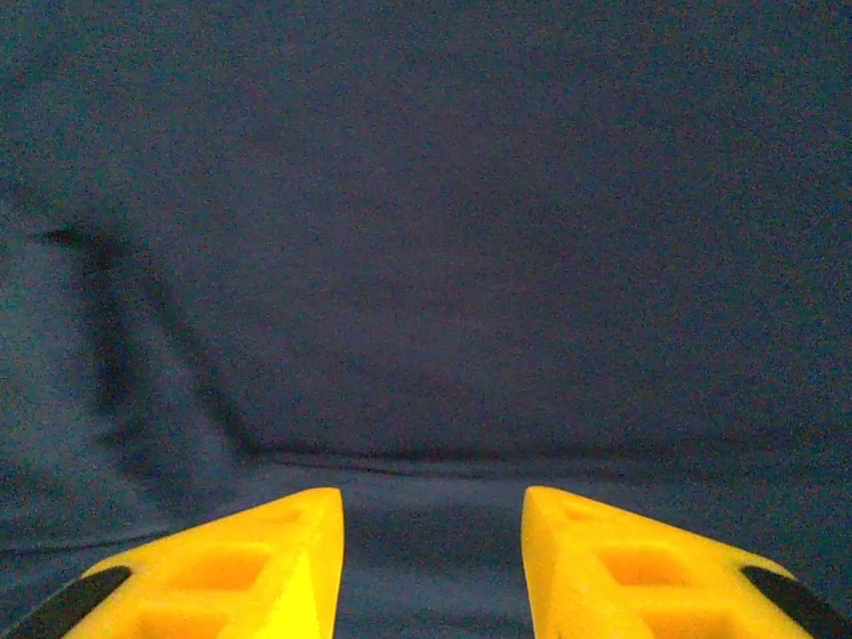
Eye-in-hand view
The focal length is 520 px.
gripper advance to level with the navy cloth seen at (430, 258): 9.9 cm
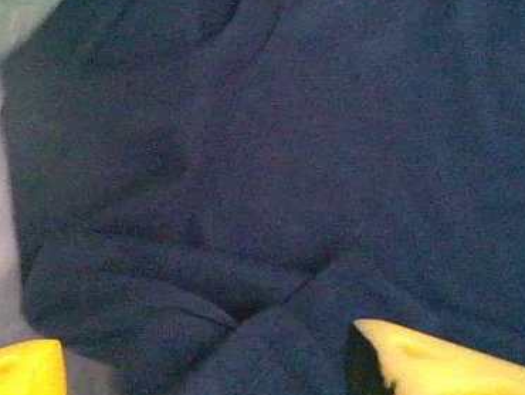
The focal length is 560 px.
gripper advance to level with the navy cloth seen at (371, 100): 21.1 cm
